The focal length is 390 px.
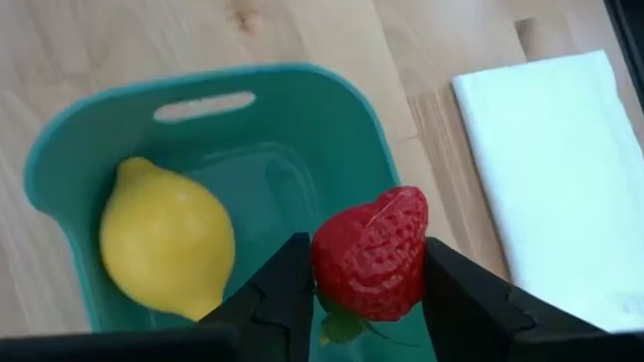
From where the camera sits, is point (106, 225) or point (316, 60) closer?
point (106, 225)

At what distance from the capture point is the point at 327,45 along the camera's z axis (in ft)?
0.64

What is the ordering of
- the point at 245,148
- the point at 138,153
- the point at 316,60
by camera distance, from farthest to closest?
the point at 316,60 → the point at 245,148 → the point at 138,153

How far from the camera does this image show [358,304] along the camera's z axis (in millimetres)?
92

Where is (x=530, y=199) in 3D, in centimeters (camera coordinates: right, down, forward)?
(11.5, 1.0, 20.7)

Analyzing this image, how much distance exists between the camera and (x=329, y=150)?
15.9cm

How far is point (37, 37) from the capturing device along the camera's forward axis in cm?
16.0

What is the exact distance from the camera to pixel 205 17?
181 mm

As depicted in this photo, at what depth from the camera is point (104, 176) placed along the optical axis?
0.441 feet

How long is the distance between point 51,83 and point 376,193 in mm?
136

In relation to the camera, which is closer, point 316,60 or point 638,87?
point 316,60

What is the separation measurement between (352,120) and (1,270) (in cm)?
13.9

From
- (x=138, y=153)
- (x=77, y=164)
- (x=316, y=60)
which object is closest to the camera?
(x=77, y=164)

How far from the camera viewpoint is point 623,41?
0.860 ft

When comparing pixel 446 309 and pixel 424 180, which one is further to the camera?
pixel 424 180

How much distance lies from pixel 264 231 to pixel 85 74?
0.10 meters

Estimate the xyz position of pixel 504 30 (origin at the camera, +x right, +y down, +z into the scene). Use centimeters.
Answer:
(11.2, -9.2, 23.2)

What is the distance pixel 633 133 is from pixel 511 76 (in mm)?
97

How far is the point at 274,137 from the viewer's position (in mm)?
170

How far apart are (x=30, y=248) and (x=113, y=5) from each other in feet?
0.34

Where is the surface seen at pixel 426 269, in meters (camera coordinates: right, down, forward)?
(0.026, 0.022, 0.092)

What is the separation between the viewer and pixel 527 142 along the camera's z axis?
213mm
